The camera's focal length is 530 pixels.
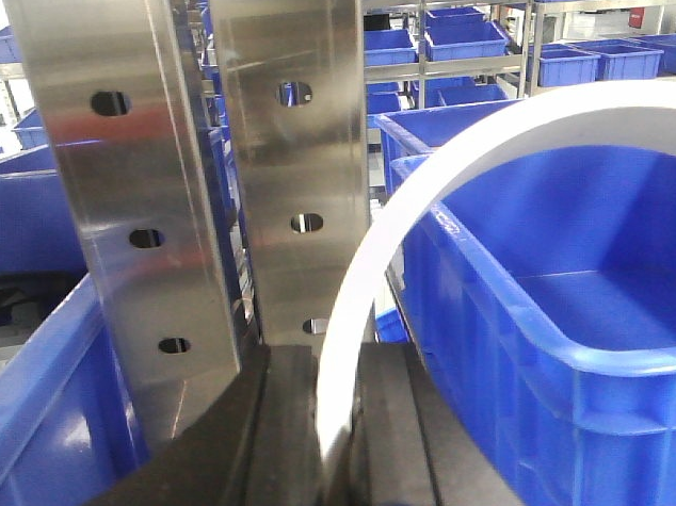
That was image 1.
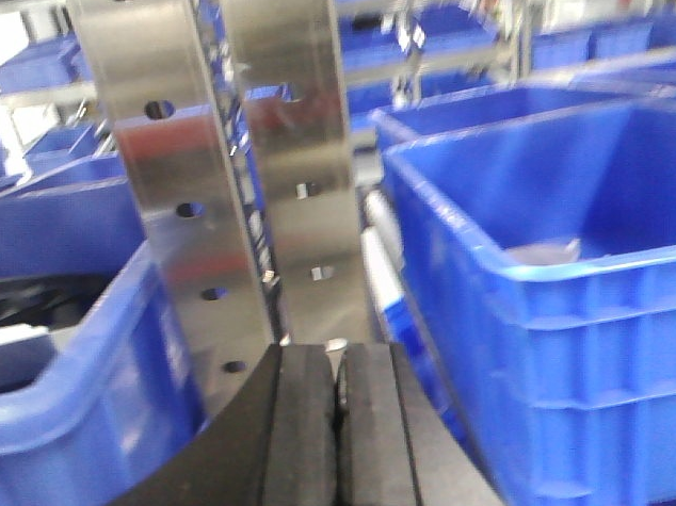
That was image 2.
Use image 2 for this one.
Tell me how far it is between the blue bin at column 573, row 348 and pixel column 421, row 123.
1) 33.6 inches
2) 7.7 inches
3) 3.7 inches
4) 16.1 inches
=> 1) 33.6 inches
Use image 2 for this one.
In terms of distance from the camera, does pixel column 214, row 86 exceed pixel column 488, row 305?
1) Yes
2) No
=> 2) No
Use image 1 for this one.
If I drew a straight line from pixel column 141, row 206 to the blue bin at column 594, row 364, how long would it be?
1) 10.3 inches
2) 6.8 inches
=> 2) 6.8 inches
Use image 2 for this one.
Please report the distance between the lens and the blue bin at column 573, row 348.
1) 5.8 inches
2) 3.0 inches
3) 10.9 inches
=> 3) 10.9 inches
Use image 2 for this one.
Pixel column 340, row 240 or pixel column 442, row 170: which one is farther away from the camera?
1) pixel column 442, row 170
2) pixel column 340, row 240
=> 1) pixel column 442, row 170
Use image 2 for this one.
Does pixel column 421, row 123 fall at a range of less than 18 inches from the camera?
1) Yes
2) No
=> 2) No
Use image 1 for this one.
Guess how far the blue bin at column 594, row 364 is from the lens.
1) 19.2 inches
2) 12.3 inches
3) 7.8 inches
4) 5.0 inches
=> 3) 7.8 inches
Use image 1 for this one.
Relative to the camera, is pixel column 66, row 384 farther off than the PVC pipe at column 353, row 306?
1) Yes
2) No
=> 1) Yes
